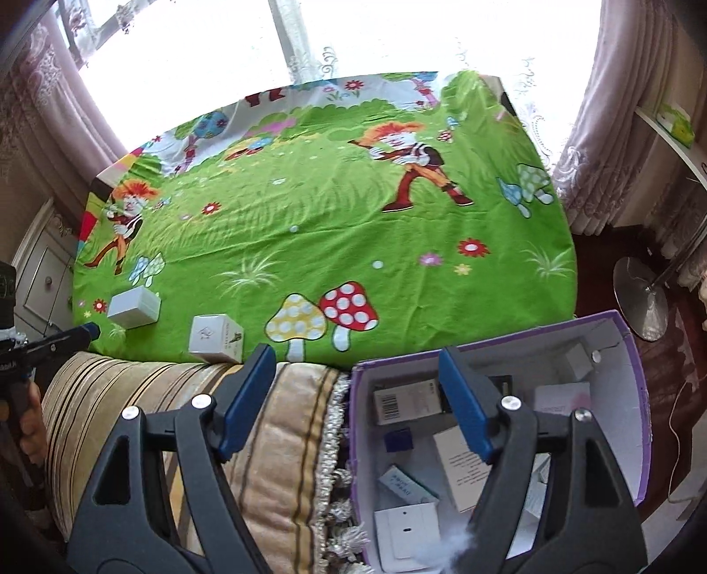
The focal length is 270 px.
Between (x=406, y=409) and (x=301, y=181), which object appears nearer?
(x=406, y=409)

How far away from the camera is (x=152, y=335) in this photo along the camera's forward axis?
0.285 metres

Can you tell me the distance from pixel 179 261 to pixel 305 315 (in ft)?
0.782

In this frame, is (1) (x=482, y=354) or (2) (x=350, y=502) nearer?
(2) (x=350, y=502)

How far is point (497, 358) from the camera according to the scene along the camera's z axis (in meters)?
0.254

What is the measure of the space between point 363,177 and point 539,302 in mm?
285

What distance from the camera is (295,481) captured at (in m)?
0.136

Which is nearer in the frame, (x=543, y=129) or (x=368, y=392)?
(x=368, y=392)

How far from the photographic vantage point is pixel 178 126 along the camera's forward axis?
57.4 cm

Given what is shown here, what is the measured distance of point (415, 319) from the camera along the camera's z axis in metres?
0.250

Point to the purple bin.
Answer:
[636,398]

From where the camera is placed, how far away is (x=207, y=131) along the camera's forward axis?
0.567m

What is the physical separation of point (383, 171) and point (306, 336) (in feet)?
0.860

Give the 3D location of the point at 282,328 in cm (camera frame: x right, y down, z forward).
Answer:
(-7.7, 5.5, 26.6)

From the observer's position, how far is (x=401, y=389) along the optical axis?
0.894 ft

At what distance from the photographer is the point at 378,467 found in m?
0.241

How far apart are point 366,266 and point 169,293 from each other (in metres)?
0.279

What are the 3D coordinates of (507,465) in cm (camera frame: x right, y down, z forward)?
(3.7, 4.7, 4.7)
